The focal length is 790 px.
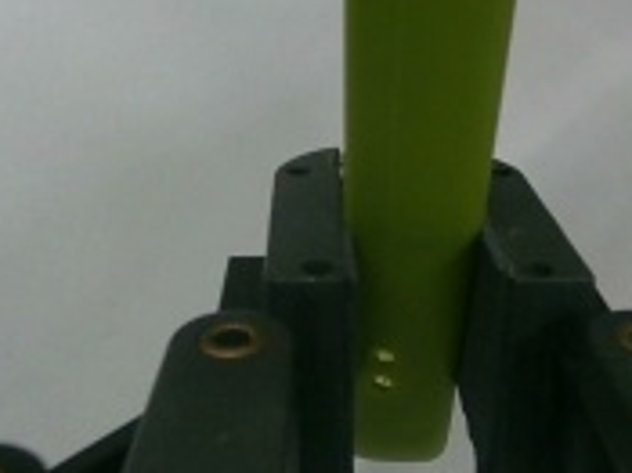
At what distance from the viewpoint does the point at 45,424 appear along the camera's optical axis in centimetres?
15.5

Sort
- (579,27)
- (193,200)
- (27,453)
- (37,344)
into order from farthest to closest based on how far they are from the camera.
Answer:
(579,27)
(193,200)
(37,344)
(27,453)

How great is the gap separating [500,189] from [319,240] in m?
0.026

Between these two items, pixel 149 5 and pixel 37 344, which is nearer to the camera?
pixel 37 344

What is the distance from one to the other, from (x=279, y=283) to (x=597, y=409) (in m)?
0.031

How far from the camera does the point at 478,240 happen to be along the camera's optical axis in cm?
8.6

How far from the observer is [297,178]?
0.327 feet

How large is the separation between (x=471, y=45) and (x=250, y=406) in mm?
37

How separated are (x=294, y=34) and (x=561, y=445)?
176mm

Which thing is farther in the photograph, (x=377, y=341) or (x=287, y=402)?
(x=377, y=341)

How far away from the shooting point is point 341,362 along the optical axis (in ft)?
0.261

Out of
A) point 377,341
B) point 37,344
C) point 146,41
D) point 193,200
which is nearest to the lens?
point 377,341

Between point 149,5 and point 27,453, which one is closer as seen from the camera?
point 27,453

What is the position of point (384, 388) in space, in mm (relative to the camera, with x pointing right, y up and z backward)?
(8, -18, -95)

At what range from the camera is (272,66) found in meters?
0.224

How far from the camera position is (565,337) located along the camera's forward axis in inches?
3.05

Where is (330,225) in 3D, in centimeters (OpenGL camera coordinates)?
(0.2, 0.1, -8.7)

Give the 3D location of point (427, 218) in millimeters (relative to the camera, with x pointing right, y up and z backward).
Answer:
(12, 2, -83)

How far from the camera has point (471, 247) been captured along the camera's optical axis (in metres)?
0.086

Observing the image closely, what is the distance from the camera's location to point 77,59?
0.698ft

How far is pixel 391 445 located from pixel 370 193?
1.41 inches

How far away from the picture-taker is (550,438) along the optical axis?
81 millimetres
